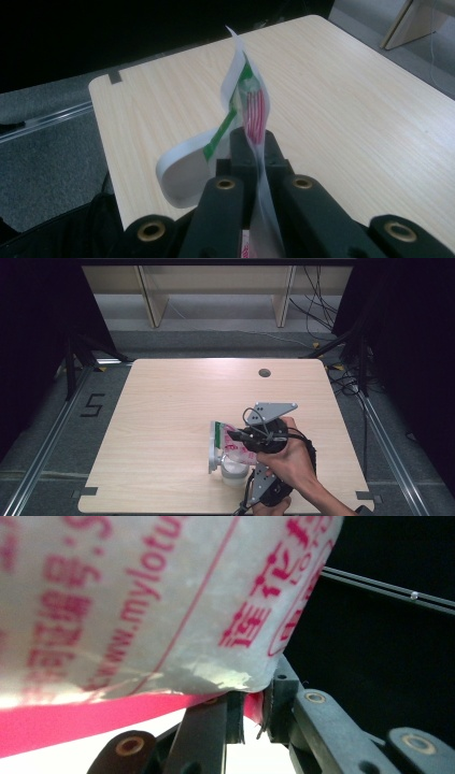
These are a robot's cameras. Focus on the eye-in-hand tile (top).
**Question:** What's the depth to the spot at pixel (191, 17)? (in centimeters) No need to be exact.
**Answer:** 104 cm

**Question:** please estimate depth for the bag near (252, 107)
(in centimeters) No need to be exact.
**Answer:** 10 cm

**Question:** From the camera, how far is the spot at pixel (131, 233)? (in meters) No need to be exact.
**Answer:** 0.06 m

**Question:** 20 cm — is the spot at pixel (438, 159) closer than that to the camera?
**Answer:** No

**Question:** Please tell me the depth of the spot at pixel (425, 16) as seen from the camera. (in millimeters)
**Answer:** 1469 mm

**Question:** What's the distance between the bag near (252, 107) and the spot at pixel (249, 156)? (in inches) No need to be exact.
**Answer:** 1 in

